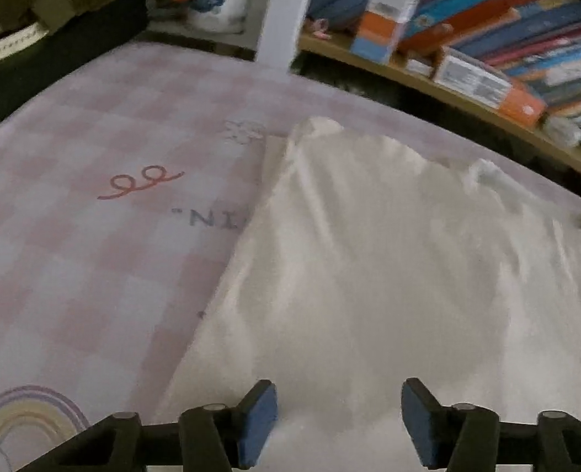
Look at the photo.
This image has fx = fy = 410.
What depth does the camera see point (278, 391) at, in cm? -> The depth is 18.4 centimeters.
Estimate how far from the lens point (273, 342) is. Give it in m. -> Roughly 0.203 meters.
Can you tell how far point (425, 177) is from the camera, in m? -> 0.351 meters.
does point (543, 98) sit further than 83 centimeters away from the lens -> no
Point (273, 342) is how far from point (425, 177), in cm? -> Estimated: 22.2 centimeters.
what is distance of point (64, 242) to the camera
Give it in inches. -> Looks like 8.7 inches.
